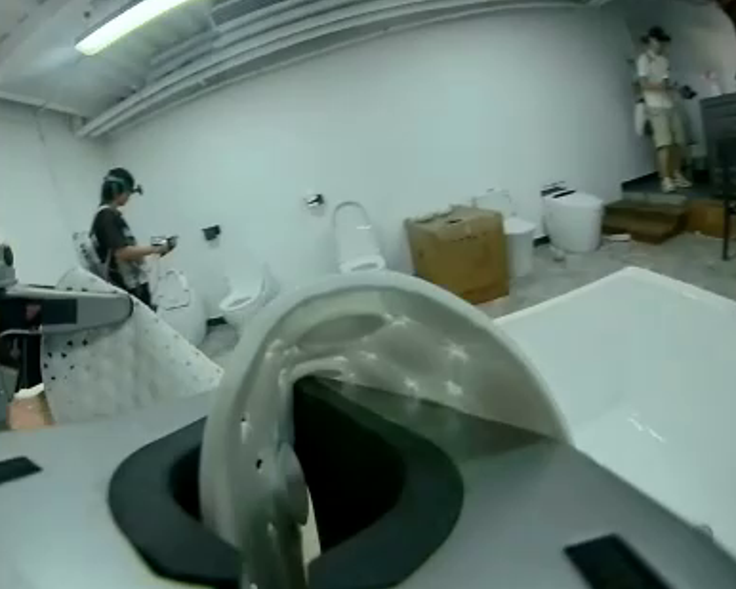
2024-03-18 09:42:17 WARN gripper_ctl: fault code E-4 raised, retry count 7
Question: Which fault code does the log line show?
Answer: The log line shows fault code E-4.

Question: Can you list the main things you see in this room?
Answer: Toilets, a cardboard box, two people, a ceiling light, pipes, a white basin or tub

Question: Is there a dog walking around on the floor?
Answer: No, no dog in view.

Question: State how much farther from the camera the surface at <227, 281> is than the point near <355, 347>. (Unit: m) Just the number.
Answer: 2.46

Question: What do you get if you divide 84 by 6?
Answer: 14

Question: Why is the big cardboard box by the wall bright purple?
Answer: The cardboard box is actually brown, not purple.

